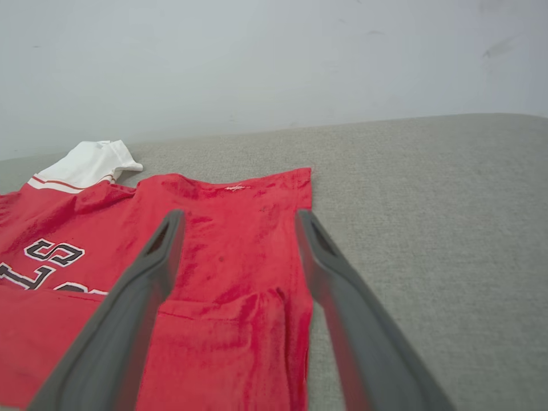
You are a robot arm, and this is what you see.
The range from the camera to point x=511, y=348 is 6.8 inches.
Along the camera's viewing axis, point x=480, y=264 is 8.3 inches out.
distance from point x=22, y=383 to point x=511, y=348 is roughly 12.1 inches
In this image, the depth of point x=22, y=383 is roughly 6.4 inches.
